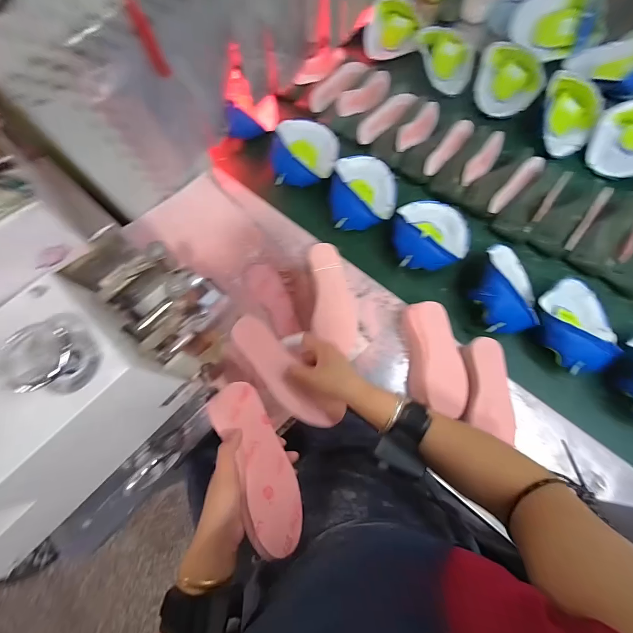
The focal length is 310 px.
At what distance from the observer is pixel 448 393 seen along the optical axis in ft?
1.784

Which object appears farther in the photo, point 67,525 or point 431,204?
point 431,204

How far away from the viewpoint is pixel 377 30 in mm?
893

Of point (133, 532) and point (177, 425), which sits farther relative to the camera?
point (133, 532)

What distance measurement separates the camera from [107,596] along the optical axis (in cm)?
105.8

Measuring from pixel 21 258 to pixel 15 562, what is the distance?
17.27 inches

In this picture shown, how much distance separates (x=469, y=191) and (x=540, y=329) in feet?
1.203

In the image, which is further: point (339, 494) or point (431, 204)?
point (431, 204)

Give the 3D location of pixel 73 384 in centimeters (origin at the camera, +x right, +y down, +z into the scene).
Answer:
(-26.2, 7.4, 33.1)

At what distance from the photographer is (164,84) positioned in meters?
0.549

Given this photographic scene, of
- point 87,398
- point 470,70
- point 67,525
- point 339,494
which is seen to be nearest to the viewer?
point 87,398

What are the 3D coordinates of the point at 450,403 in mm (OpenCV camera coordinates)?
(235, 152, 537)

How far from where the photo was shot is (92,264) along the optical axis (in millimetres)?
439

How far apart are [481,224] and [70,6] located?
0.807 meters

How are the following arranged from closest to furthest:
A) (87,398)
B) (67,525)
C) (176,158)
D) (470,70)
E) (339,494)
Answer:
(87,398), (339,494), (67,525), (176,158), (470,70)

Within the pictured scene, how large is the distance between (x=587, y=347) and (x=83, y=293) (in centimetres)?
82.3

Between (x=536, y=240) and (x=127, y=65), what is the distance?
872 millimetres

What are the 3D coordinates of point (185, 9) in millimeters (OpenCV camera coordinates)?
(-222, -518, 517)

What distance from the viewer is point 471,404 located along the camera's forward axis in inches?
21.08

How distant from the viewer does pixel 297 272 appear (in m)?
0.663

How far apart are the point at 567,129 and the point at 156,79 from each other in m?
0.979

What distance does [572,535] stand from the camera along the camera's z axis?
0.280m

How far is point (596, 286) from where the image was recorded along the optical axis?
70.8 centimetres
